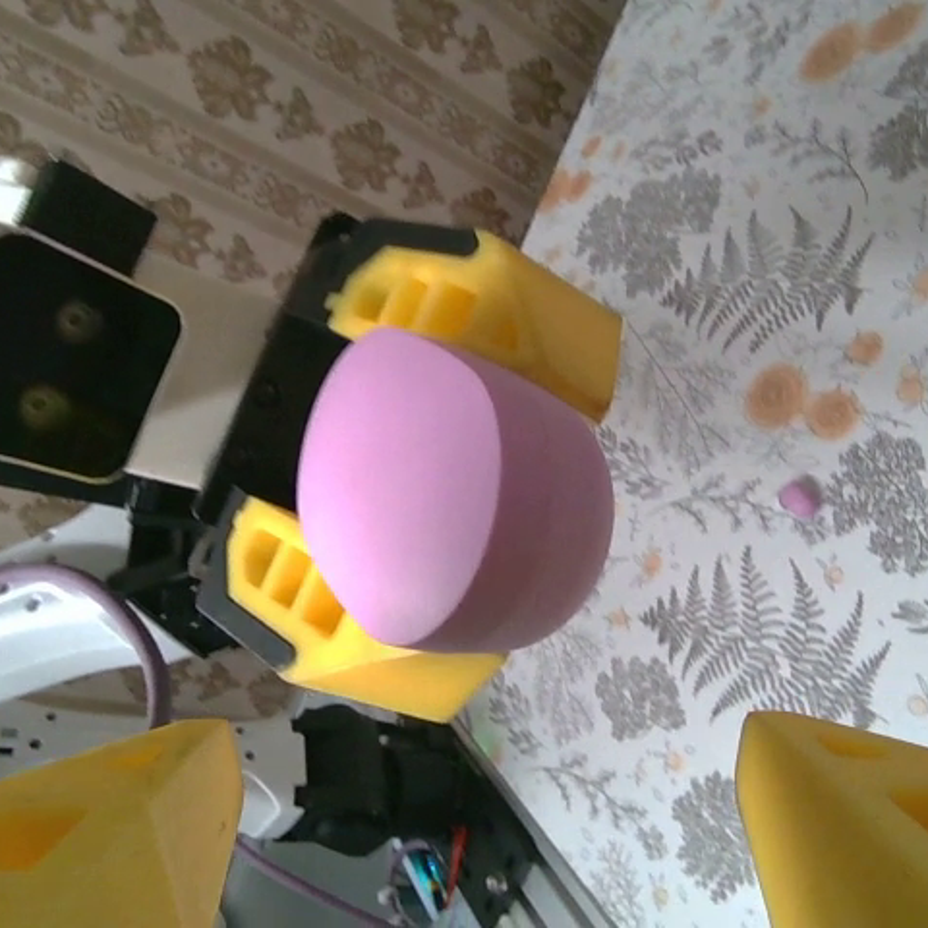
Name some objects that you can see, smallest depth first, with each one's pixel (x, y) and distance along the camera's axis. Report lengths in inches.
small pink object: [449, 501]; 3.7 in
small pink object: [801, 497]; 16.5 in

